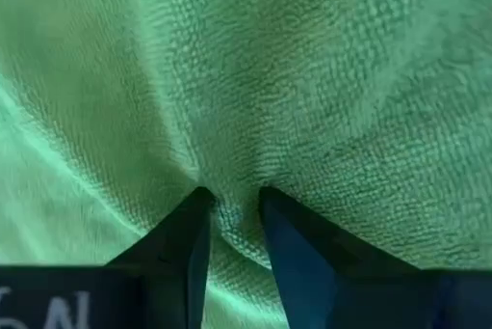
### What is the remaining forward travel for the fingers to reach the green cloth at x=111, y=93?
~1.7 centimetres.

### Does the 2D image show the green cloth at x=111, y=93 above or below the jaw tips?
Above.

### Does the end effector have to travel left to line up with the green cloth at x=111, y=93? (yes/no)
Yes.

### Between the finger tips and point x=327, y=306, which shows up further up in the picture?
The finger tips.

